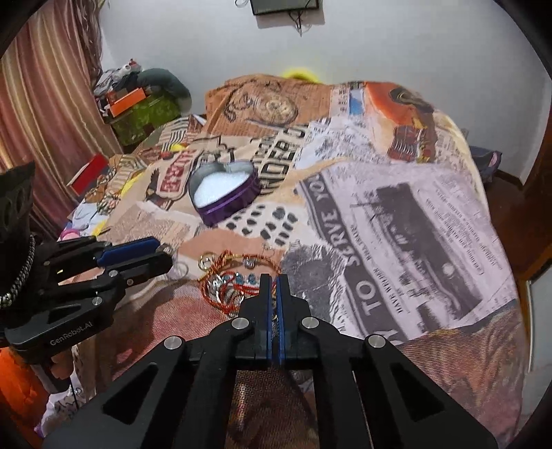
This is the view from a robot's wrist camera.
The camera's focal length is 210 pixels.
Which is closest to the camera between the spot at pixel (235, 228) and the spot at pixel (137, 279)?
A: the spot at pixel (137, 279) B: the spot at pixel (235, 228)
A

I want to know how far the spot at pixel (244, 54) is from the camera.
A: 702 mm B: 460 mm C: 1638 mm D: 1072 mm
D

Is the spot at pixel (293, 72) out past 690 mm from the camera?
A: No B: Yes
B

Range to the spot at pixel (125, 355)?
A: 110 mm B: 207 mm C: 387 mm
A

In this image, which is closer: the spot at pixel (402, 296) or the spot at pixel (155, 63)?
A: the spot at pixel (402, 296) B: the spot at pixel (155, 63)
A

